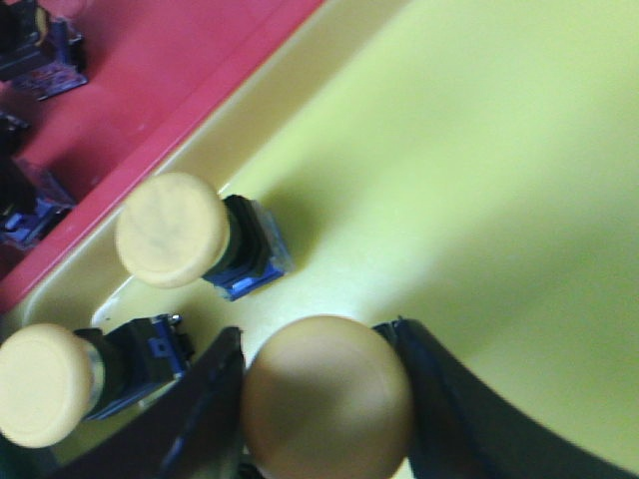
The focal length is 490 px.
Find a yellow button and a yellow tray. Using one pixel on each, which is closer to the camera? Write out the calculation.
Yellow button: pixel (172, 229), depth ≈ 15.7 cm
Yellow tray: pixel (437, 150), depth ≈ 21.9 cm
Comparison: 15.7 < 21.9
Closer to the camera: yellow button
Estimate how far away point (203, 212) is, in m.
0.16
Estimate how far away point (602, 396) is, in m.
0.19
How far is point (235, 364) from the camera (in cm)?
9.5
